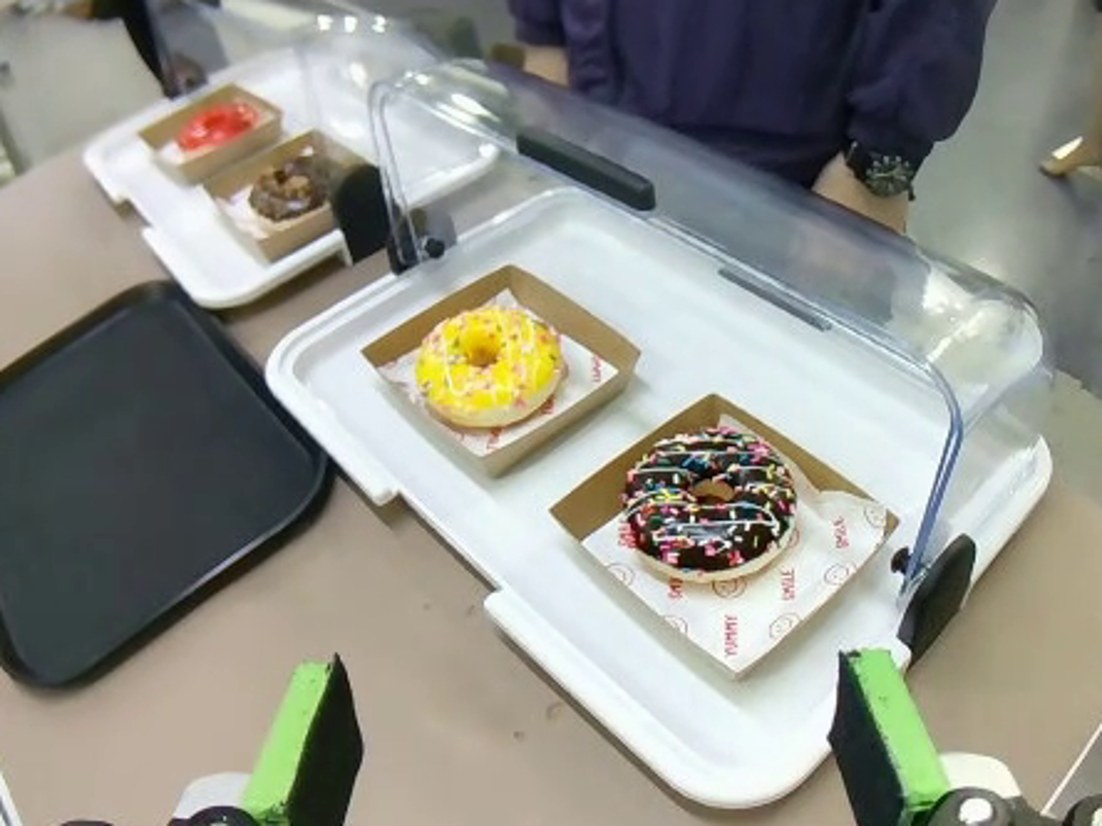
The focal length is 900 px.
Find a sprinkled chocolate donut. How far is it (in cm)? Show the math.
Location: (708, 499)
Edges: (624, 502), (795, 502)
Size in the image = 795 - 624 = 171 px
Actual size ≈ 9.1 cm
Depth = focal length * actual size / size in the image = 900 * 9.1 / 171 = 47.9 cm
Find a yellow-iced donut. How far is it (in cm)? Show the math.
Location: (492, 368)
Edges: (417, 382), (561, 353)
Size in the image = sqrt((561 - 417)^2 + (382 - 353)^2) = 147 px
Actual size ≈ 9.4 cm
Depth = focal length * actual size / size in the image = 900 * 9.4 / 147 = 57.6 cm
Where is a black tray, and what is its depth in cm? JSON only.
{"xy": [130, 462], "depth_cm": 55.9}
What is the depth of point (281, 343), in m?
0.60
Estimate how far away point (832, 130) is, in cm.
79.1
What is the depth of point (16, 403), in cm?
60.8
